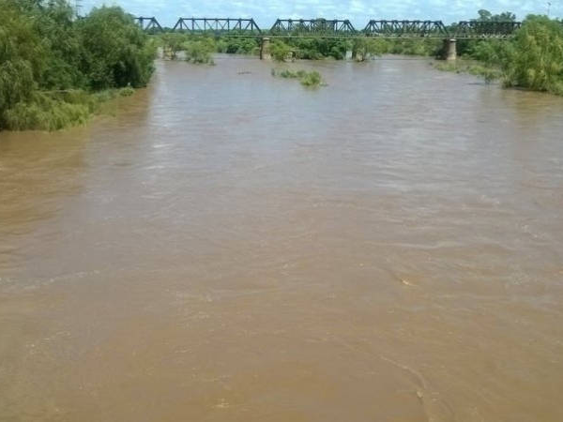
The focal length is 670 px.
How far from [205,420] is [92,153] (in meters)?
17.1

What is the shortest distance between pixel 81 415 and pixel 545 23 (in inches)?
1876

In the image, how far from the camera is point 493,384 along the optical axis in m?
9.03

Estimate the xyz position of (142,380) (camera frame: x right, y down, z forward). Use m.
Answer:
(-1.88, 2.29, 9.14)

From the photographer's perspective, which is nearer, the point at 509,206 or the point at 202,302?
the point at 202,302

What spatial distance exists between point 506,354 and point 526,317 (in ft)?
4.64

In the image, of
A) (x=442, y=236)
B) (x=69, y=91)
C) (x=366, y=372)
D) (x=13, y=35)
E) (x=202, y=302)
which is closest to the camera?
(x=366, y=372)

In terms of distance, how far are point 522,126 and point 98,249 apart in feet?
75.1

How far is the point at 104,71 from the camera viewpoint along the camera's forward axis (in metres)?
39.7

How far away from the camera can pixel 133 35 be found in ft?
145

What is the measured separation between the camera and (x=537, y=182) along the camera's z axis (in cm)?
1990

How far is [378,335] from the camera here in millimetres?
10344

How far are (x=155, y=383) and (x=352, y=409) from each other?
266 centimetres

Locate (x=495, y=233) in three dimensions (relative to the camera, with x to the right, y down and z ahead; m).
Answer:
(4.85, 0.50, 15.11)

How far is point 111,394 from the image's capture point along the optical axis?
884 centimetres

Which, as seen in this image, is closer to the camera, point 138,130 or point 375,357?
point 375,357

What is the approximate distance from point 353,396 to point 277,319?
2381mm

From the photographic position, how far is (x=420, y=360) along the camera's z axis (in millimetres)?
9614

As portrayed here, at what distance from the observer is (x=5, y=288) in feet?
39.2

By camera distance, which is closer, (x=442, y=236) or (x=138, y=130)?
(x=442, y=236)

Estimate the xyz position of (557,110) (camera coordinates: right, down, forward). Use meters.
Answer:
(15.22, -5.56, 36.70)

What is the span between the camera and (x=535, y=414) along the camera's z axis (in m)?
8.38

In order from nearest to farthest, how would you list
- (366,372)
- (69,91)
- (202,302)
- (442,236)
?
1. (366,372)
2. (202,302)
3. (442,236)
4. (69,91)
